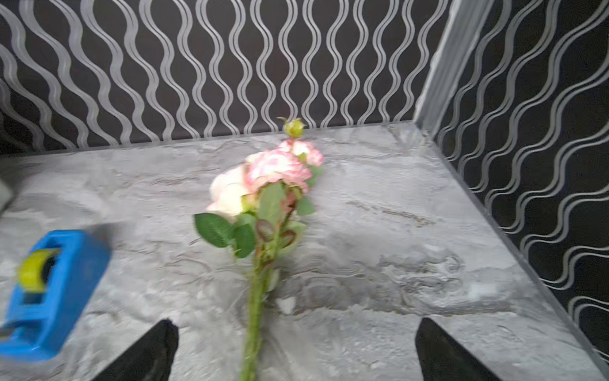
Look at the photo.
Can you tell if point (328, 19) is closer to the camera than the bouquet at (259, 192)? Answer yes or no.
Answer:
No.
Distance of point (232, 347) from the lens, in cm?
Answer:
24.6 cm, roughly.
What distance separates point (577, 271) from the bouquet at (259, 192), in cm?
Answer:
Approximately 38.5 cm.
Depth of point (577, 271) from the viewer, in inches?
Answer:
Approximately 11.8 in.
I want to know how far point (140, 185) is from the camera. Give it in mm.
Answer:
It's about 392 mm away.
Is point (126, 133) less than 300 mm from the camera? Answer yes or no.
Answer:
No.
